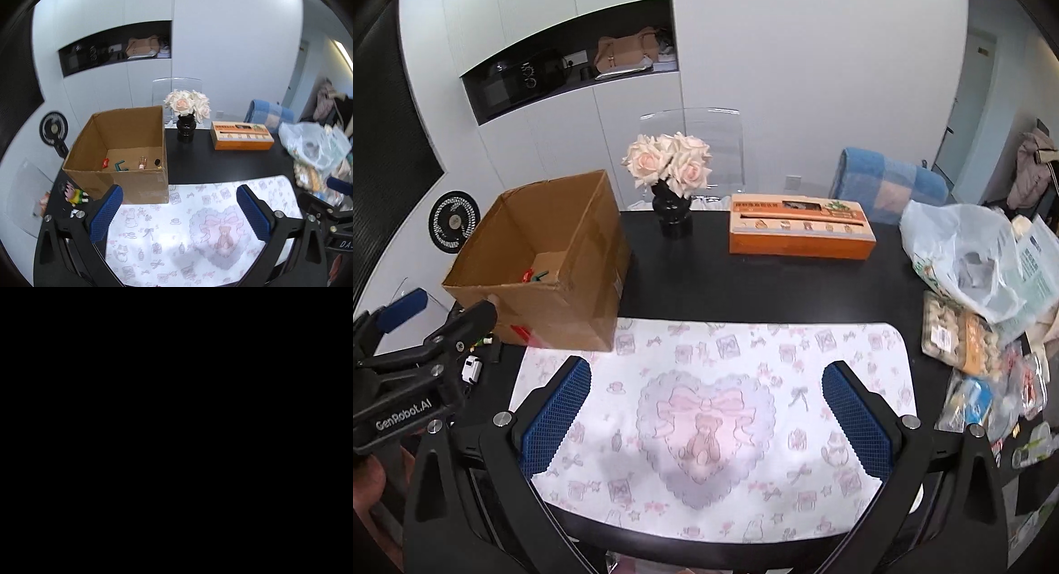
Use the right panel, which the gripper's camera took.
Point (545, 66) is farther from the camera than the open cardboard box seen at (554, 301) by 25.3 inches.
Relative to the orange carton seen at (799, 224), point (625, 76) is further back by 16.8 inches.
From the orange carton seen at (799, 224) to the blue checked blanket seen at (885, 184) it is 17.6 inches.
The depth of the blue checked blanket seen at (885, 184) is 28.3 inches.
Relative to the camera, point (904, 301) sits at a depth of 20.4 inches.
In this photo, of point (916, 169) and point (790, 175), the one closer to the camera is point (916, 169).
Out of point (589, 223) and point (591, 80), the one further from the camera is point (591, 80).
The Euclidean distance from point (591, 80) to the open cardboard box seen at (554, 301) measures 55.4 inches.
